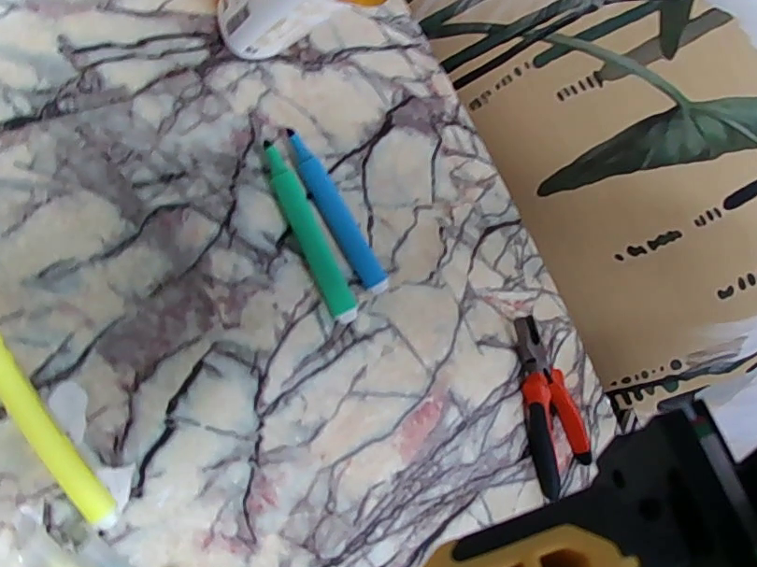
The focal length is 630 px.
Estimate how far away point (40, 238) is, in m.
0.235
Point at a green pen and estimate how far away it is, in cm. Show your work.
Position in the image: (288, 189)
Opposite edges: (266, 141), (348, 322)
Span in pixels = √((348 - 266)² + (322 - 141)²) = 199 px
Physical span ≈ 12.3 cm
Distance from the camera = focal length · physical span / span in pixels = 630 · 12.3 / 199 = 38.9 cm
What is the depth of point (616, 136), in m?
0.640
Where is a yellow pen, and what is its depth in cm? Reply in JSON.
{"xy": [50, 444], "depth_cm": 20.1}
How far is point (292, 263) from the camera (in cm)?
36.3
